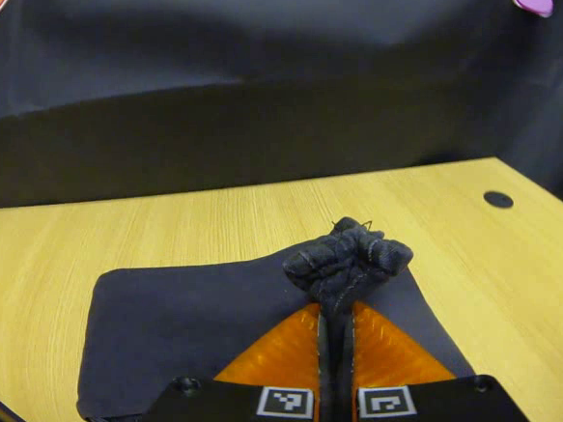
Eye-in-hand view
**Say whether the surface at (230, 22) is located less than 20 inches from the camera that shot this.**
yes

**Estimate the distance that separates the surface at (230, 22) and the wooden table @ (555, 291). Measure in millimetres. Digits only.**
574

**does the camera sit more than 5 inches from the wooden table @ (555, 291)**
yes

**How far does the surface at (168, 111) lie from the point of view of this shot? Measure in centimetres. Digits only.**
40.7

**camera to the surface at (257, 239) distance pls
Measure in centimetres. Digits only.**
42.2

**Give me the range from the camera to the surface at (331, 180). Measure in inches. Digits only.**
20.8

